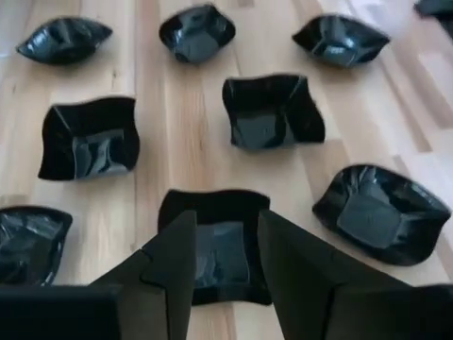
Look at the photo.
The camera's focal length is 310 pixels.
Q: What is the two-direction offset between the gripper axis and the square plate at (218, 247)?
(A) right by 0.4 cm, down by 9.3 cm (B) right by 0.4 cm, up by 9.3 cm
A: (A) right by 0.4 cm, down by 9.3 cm
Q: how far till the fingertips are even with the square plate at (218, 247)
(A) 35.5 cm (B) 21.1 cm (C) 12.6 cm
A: (C) 12.6 cm
